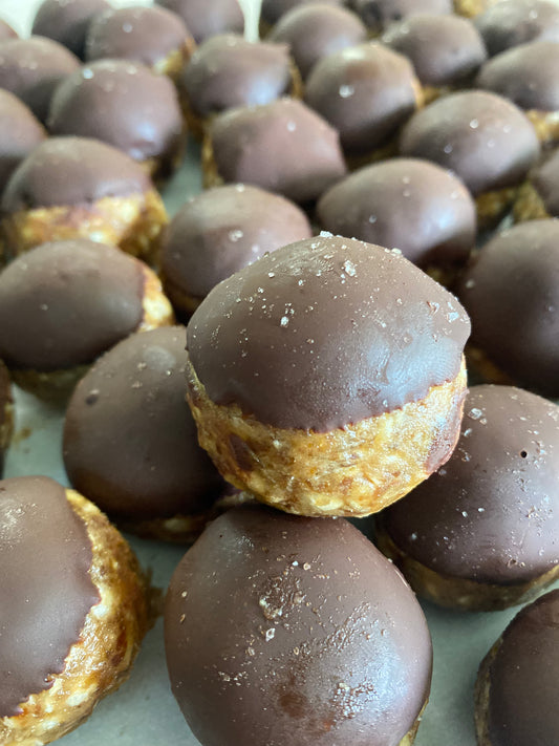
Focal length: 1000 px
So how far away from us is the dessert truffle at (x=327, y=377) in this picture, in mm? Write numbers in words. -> One hundred thirty-four millimetres
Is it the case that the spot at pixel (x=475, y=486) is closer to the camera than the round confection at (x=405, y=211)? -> Yes
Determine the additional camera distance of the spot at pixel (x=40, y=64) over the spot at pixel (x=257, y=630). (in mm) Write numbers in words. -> One hundred seven millimetres
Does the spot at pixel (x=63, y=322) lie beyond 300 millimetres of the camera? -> No
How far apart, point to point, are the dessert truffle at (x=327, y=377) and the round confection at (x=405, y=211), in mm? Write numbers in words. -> Sixty-seven millimetres
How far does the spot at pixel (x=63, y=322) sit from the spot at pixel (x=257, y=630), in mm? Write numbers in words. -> Seventy millimetres
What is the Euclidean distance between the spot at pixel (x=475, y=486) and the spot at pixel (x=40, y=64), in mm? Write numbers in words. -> One hundred fifty-seven millimetres
